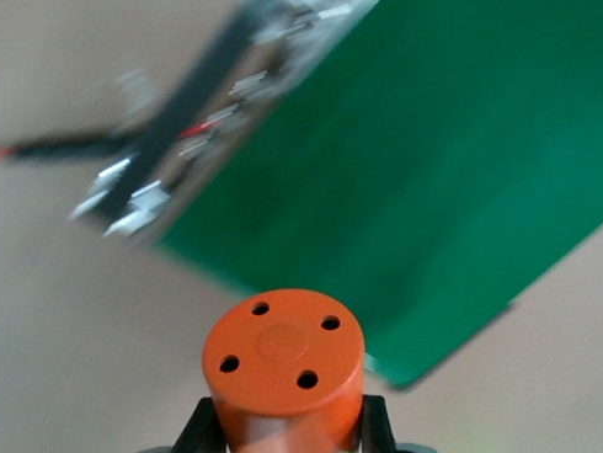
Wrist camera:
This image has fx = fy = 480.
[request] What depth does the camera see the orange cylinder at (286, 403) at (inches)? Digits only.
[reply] 4.6
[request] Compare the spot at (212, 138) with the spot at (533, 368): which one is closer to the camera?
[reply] spot at (212, 138)
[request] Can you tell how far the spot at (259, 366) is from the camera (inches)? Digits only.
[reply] 4.9
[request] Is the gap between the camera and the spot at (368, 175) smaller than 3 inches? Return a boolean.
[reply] False
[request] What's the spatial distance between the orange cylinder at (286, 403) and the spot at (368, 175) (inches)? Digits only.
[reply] 3.7
